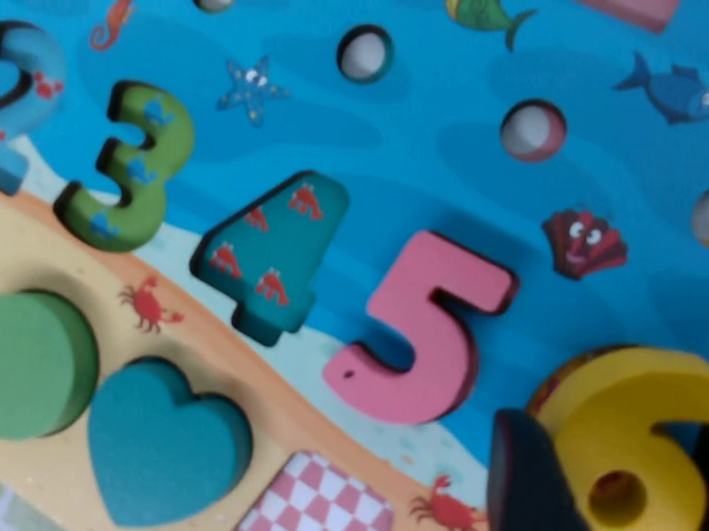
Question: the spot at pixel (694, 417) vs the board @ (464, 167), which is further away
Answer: The board @ (464, 167).

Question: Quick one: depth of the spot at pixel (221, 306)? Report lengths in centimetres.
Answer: 15.7 cm.

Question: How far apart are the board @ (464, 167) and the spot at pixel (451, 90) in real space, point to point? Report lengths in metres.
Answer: 0.017 m.

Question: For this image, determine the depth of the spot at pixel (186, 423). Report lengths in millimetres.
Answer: 147 mm.

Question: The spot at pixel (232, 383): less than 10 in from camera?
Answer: Yes.

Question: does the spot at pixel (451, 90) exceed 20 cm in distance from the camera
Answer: No.

